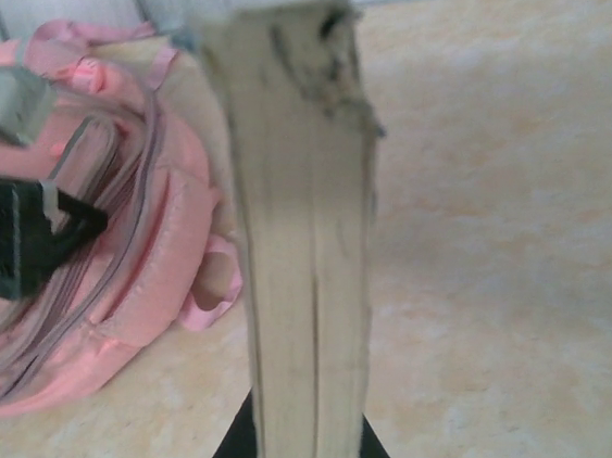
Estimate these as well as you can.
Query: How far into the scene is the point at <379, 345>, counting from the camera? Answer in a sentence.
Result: In this image, the depth of the point at <379, 345> is roughly 29 cm.
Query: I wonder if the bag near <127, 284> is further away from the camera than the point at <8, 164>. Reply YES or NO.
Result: NO
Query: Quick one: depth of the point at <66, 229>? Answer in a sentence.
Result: Looking through the camera, the point at <66, 229> is about 28 cm away.
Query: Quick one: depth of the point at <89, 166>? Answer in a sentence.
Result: From the lens, the point at <89, 166> is about 33 cm away.
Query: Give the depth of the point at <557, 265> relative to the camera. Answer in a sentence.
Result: The image puts the point at <557, 265> at a depth of 29 cm.
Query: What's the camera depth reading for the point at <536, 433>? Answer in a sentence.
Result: The scene depth at the point at <536, 433> is 25 cm.
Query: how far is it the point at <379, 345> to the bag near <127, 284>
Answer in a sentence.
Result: Between the point at <379, 345> and the bag near <127, 284>, the distance is 18 cm.
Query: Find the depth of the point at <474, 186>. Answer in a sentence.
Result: Looking through the camera, the point at <474, 186> is about 33 cm away.
